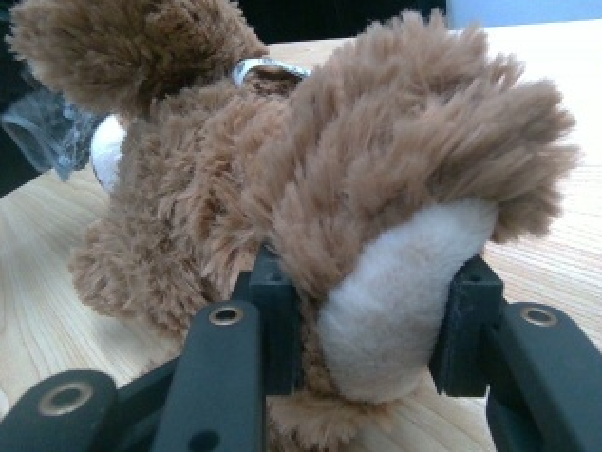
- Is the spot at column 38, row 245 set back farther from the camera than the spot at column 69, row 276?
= Yes
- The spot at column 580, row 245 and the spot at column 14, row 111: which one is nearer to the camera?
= spot at column 580, row 245
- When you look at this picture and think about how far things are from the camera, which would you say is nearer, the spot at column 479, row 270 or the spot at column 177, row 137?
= spot at column 479, row 270
